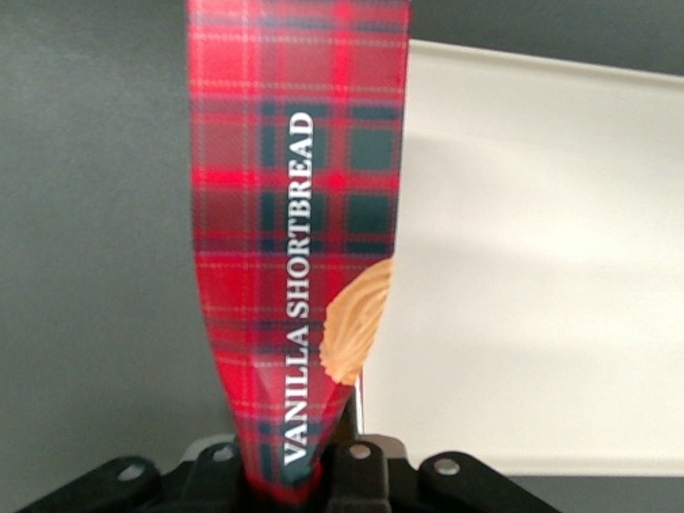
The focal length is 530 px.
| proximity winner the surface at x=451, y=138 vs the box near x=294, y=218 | The box near x=294, y=218. |
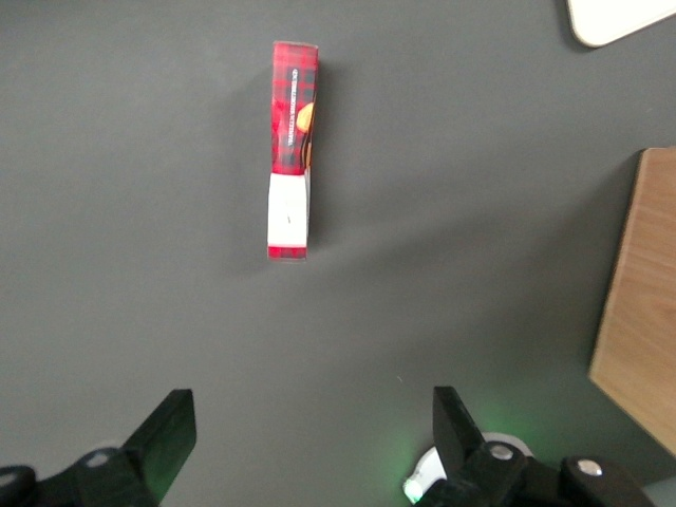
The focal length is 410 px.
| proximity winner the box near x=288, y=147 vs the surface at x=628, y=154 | The box near x=288, y=147. |
